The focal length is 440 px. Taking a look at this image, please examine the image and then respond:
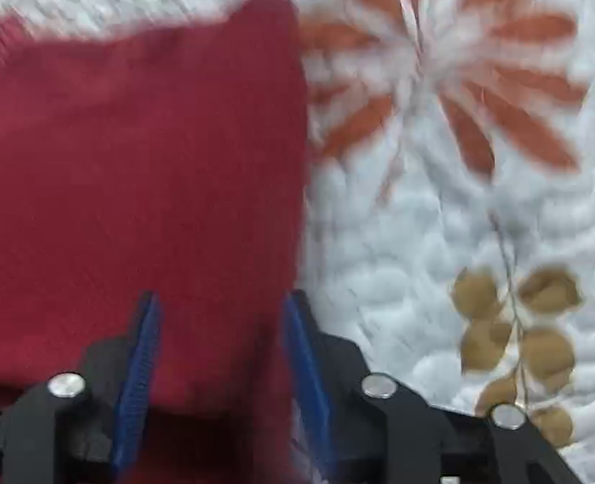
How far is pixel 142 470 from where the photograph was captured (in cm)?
14.7

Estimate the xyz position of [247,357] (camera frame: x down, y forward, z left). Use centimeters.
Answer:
(3.9, 14.6, 1.6)

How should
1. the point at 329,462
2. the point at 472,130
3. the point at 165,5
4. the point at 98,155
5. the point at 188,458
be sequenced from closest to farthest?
the point at 329,462 < the point at 188,458 < the point at 472,130 < the point at 98,155 < the point at 165,5

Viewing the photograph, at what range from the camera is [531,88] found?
174 mm

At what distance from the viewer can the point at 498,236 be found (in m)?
0.162

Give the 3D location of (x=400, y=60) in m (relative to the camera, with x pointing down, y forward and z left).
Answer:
(-0.079, 0.182, -0.048)

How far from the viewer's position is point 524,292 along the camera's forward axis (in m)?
0.157

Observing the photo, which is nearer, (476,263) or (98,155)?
(476,263)

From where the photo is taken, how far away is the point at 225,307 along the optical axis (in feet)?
0.494

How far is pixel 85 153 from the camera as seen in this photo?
0.647 feet

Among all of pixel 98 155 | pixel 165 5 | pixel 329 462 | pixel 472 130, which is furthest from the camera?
pixel 165 5

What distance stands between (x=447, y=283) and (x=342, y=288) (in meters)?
0.040

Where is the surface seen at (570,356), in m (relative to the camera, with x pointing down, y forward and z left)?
(0.047, 0.147, -0.109)

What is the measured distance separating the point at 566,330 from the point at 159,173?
0.603ft

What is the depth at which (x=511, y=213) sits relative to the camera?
16.3 centimetres

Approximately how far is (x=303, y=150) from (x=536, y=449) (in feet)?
0.437

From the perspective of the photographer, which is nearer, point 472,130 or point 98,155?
point 472,130

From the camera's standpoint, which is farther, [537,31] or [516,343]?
[537,31]

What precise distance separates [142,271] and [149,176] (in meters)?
0.044

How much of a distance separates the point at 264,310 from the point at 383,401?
0.258 ft

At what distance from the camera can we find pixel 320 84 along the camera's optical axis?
7.50 inches

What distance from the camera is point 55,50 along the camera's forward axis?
0.723 feet

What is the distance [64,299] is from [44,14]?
229 mm
